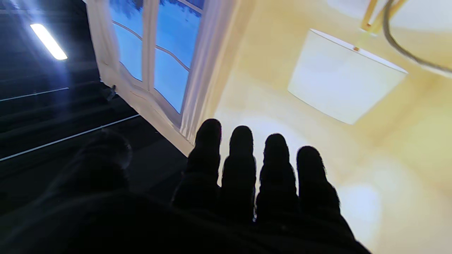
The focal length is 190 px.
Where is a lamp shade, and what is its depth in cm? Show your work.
Pixel: (339, 78)
Endpoints: (298, 60), (381, 99)
Size in pixels = sqrt((381 - 298)**2 + (99 - 60)**2) = 92 px
Physical size ~ 22.2 cm
Distance from the camera = focal length * physical size / size in pixels = 190 * 22.2 / 92 = 45.8 cm
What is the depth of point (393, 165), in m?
0.49
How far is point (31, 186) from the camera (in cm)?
211.1
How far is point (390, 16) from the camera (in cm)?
40.7
